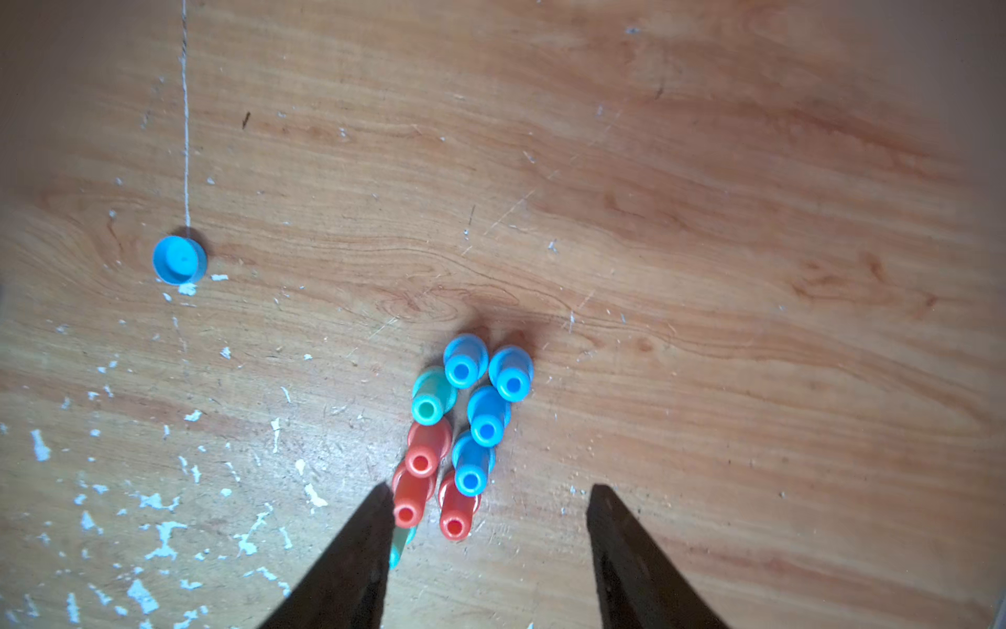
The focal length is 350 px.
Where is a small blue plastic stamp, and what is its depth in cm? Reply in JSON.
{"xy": [466, 355], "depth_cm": 18.3}
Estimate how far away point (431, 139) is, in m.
0.205
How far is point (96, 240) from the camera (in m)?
0.212
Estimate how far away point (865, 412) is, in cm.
21.8
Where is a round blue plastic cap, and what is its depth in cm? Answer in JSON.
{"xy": [179, 256], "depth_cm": 21.1}
